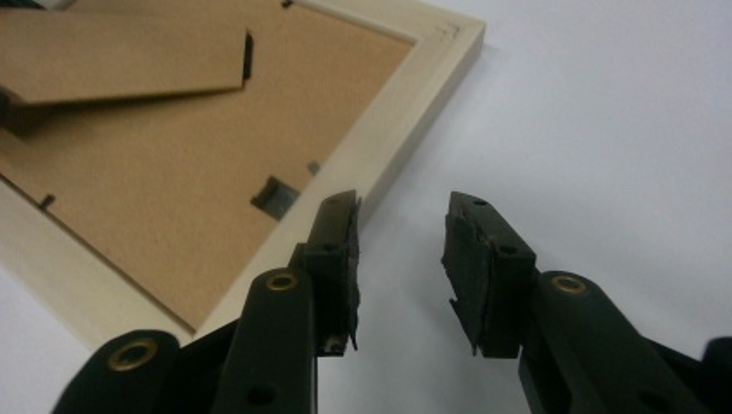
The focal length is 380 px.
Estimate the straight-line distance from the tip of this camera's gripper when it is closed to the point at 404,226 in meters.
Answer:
0.044

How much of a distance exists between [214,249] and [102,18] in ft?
0.433

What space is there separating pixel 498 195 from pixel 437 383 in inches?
3.05

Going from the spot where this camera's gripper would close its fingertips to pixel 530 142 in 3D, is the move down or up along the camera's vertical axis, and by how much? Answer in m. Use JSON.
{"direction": "up", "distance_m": 0.035}

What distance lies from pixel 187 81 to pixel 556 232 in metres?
0.173

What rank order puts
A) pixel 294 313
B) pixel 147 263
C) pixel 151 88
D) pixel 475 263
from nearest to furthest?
pixel 294 313 < pixel 475 263 < pixel 147 263 < pixel 151 88

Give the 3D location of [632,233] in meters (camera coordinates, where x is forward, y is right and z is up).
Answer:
(0.144, 0.103, -0.011)

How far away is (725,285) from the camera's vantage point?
5.21 inches

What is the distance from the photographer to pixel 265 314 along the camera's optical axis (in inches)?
2.41

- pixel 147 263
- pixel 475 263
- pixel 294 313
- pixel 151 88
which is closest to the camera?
pixel 294 313

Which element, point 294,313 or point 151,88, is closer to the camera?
point 294,313

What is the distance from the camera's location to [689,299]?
13.2 centimetres

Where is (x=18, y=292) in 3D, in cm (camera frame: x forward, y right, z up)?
(16.2, -15.1, -3.7)

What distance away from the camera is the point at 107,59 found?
0.172 meters

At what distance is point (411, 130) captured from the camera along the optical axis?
0.153 metres

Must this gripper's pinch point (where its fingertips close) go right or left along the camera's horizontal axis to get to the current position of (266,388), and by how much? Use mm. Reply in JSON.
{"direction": "left", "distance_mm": 21}

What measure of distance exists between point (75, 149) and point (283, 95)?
99 mm

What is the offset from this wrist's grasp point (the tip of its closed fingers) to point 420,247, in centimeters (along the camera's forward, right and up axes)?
(3.8, 1.3, -1.0)

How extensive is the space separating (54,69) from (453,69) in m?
0.177

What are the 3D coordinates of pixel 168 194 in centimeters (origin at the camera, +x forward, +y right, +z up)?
(15.8, -8.3, 0.5)

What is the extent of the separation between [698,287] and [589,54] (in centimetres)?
11.6

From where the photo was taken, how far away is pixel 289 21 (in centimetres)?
19.3

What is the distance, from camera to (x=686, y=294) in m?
0.133

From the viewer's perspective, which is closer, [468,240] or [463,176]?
[468,240]

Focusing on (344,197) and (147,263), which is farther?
(147,263)

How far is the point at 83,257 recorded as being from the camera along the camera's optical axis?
0.146m

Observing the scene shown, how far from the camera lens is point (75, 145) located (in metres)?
0.172
